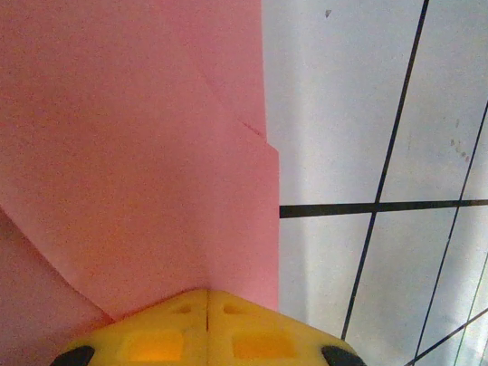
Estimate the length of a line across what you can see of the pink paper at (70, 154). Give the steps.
Physical size ≈ 4.5 cm
Endpoints: (5, 210), (187, 54)
Size in the image = √((187 − 5)² + (210 − 54)²) = 240 px
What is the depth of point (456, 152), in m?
0.182
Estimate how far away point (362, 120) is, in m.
0.121
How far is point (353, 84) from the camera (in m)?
0.113
